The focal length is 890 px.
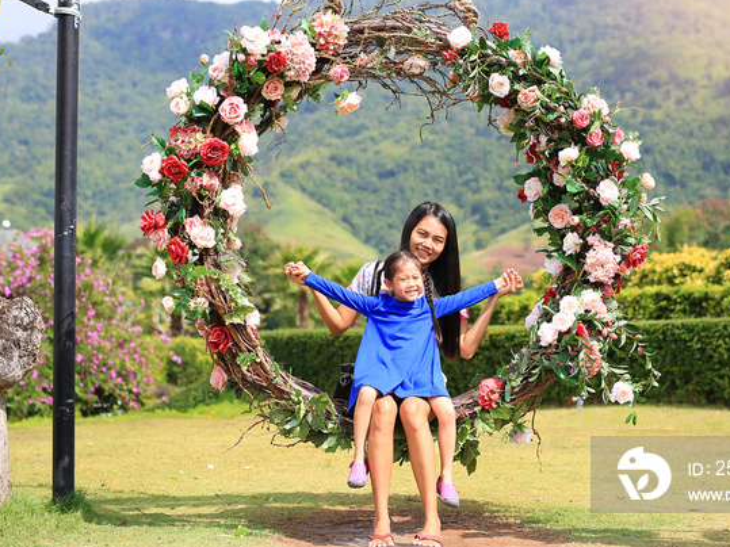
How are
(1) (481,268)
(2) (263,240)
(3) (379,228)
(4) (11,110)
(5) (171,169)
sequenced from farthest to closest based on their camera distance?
1. (4) (11,110)
2. (3) (379,228)
3. (1) (481,268)
4. (2) (263,240)
5. (5) (171,169)

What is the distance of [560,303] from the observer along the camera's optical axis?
4.62 meters

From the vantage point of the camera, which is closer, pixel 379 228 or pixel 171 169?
pixel 171 169

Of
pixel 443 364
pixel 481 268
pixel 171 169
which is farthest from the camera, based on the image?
pixel 481 268

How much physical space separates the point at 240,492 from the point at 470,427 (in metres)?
2.09

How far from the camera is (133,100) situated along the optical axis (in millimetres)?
72080

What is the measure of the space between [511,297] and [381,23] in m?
10.0

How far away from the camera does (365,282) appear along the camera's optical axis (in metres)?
4.77

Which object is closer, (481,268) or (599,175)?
(599,175)

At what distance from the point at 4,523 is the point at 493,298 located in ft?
8.72

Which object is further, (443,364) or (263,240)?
(263,240)

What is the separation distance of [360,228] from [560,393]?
44.2 metres

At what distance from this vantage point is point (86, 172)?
60742 mm

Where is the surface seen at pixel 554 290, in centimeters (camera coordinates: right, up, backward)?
(103, -9, -483)

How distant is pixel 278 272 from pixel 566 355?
18.2 meters

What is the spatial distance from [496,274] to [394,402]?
124 feet

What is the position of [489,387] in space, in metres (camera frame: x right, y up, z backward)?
(0.64, -0.59, -4.60)

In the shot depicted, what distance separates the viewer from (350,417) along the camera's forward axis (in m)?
4.61

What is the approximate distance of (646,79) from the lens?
63754 millimetres

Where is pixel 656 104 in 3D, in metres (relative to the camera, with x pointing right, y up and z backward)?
(19.86, 11.50, -60.17)

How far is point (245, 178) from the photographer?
4.75m

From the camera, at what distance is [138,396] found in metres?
12.8

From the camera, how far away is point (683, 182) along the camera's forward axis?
5170 centimetres
